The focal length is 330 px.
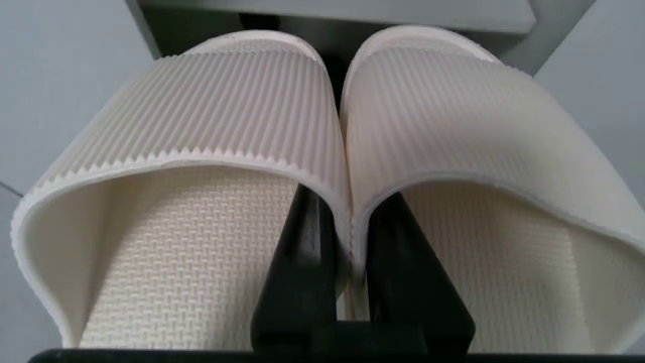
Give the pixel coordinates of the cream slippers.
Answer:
(232, 111)

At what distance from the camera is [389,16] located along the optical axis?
29.6cm

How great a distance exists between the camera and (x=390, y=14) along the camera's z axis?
299 millimetres
